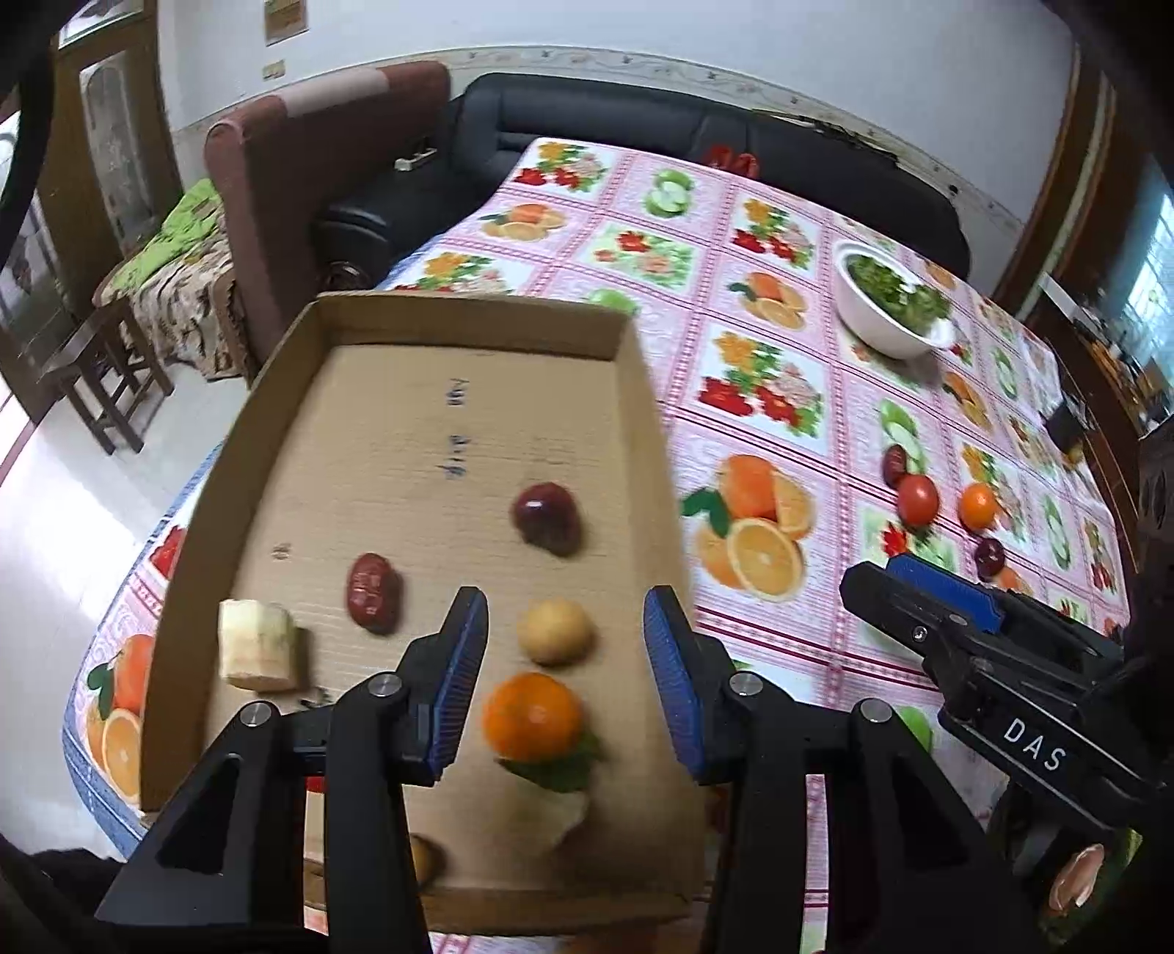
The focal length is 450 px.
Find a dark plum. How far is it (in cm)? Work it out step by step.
Pixel: (547, 518)
Edge pixels: (533, 484), (561, 558)
Apparent size = √((561 - 533)² + (558 - 484)²) = 79 px
True size ≈ 3.6 cm
Distance = focal length × true size / apparent size = 450 × 3.6 / 79 = 20.5 cm
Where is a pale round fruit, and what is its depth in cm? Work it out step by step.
Pixel: (555, 632)
Edge pixels: (530, 661), (583, 608)
Apparent size = √((583 - 530)² + (661 - 608)²) = 75 px
True size ≈ 2.8 cm
Distance = focal length × true size / apparent size = 450 × 2.8 / 75 = 16.8 cm
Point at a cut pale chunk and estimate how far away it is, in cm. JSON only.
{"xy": [257, 646], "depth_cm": 13.1}
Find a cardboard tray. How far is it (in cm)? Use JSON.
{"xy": [470, 316], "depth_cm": 25.9}
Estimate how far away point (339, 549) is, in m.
0.186
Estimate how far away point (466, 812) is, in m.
0.132
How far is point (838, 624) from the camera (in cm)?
19.3
